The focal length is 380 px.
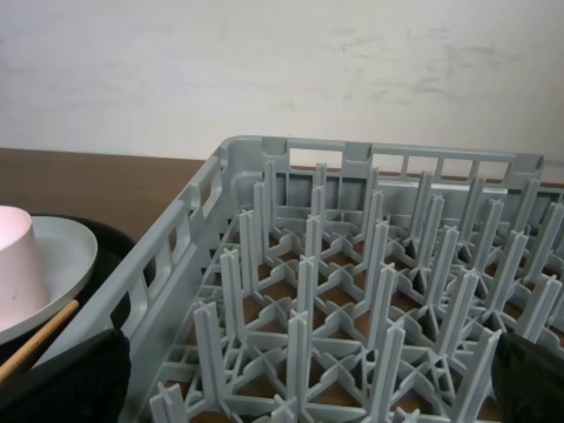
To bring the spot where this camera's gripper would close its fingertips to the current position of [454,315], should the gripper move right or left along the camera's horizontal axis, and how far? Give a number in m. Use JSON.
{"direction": "right", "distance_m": 0.119}

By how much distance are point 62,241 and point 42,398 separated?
1.300ft

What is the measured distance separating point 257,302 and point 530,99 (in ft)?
1.641

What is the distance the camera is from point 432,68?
0.532 metres

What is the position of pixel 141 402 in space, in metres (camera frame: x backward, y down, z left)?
(-0.251, 0.123, 0.090)

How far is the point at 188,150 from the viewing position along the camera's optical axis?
0.648 m

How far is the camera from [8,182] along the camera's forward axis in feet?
1.892

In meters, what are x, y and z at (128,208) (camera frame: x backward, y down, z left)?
(-0.509, -0.004, 0.197)

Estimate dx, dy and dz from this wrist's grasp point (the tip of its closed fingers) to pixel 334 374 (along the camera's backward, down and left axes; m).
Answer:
(-0.168, 0.078, -0.030)

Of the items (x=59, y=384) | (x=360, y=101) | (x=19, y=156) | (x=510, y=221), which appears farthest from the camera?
(x=19, y=156)

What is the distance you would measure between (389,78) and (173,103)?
33.5 cm

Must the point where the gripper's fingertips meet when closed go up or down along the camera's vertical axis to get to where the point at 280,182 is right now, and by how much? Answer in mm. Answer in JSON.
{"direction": "up", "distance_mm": 69}

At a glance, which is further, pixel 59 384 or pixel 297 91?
pixel 297 91

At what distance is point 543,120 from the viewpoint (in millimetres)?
545

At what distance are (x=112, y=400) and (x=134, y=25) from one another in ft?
1.944

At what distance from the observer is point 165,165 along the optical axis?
2.074 ft

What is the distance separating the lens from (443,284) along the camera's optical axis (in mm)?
317

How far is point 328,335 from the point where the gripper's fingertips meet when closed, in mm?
221

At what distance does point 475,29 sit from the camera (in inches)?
19.73

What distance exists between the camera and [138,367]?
244 millimetres

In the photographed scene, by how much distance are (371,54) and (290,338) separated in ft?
1.472

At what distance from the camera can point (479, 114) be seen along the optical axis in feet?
1.815

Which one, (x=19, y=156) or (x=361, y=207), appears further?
(x=19, y=156)

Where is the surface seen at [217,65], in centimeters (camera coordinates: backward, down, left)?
(-57.3, -21.7, 9.4)

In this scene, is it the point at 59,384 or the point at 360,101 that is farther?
the point at 360,101

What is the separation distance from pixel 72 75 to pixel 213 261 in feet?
1.423

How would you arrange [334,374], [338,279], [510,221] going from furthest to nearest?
1. [510,221]
2. [338,279]
3. [334,374]
